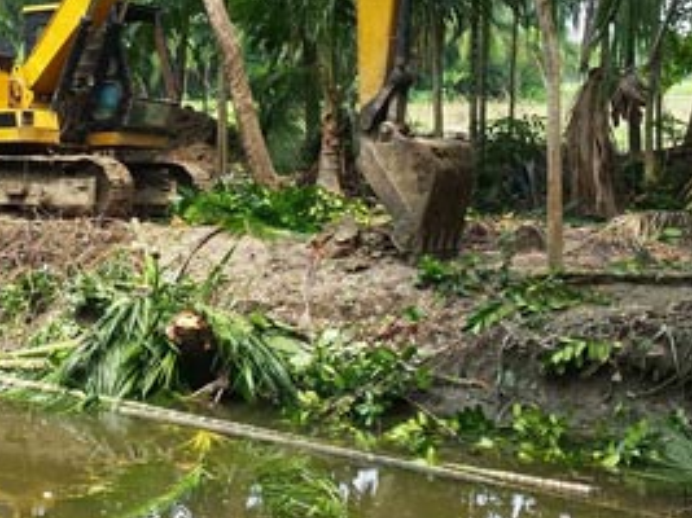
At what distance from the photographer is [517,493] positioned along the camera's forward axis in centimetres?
622

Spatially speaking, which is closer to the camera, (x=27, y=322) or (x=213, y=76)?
(x=27, y=322)

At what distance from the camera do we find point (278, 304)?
886 cm

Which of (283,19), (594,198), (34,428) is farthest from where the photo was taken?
(283,19)

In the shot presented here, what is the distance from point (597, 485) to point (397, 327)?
216 cm

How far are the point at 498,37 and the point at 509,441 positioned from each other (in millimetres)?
35698

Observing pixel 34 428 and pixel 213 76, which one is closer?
pixel 34 428

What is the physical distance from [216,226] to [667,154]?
31.6ft

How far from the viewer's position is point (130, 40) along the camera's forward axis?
18868mm

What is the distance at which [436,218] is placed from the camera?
8.96 metres

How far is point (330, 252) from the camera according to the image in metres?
9.26

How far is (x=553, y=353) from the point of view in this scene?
752 centimetres

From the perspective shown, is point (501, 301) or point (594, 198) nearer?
point (501, 301)

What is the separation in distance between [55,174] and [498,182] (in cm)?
674

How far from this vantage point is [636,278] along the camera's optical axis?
827cm

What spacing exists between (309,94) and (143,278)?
367 inches

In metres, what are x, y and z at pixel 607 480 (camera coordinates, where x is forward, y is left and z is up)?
(6.59, -1.37, -1.17)

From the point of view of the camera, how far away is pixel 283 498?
18.3 feet

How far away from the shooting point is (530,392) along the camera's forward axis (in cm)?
758

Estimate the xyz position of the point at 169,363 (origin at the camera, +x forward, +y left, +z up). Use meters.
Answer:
(7.84, 1.20, -0.72)

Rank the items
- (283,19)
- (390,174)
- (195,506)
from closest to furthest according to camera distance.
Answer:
(195,506)
(390,174)
(283,19)

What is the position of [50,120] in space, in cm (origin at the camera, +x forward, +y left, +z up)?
(1193, 314, 147)

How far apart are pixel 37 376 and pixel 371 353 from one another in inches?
93.2
